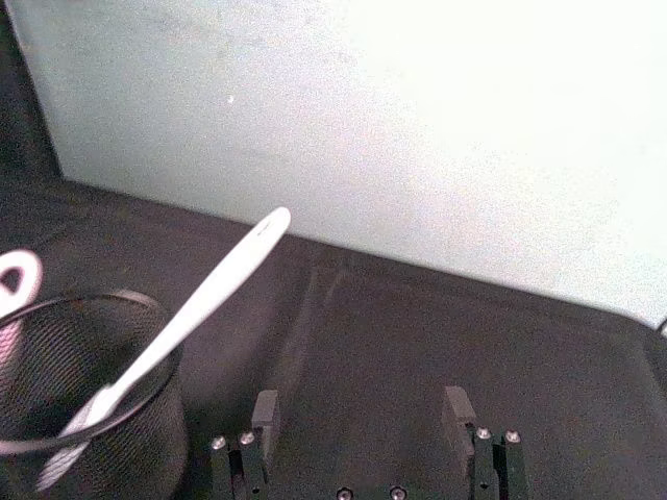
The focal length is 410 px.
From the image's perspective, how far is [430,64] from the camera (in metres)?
0.599

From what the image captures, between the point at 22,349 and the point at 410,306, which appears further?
the point at 410,306

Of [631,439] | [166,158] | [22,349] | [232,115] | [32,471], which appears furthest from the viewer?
[166,158]

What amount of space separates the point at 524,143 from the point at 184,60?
572mm

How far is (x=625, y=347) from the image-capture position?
1.227 feet

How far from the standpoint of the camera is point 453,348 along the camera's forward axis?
0.354 metres

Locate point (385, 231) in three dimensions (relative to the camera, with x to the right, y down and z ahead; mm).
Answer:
(100, -36, 791)

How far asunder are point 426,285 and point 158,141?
63.5 centimetres

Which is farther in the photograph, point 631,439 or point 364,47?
point 364,47

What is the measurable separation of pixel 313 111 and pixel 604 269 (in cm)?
58.0

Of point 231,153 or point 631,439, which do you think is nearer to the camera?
point 631,439

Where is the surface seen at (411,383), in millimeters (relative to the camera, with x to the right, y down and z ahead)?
(62, 106, 326)

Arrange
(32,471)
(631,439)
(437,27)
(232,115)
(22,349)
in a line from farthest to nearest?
1. (232,115)
2. (437,27)
3. (631,439)
4. (22,349)
5. (32,471)

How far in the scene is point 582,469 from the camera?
291mm

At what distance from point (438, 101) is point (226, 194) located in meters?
0.444

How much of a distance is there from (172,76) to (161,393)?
2.239 feet

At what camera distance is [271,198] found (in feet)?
2.658

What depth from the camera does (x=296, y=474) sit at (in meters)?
0.269

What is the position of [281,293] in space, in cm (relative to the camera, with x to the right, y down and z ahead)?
(-4.7, 4.0, 38.2)

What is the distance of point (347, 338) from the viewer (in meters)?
0.351

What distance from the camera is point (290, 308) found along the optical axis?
0.368 m

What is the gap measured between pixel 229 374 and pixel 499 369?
0.222 m

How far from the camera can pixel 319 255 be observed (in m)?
0.425
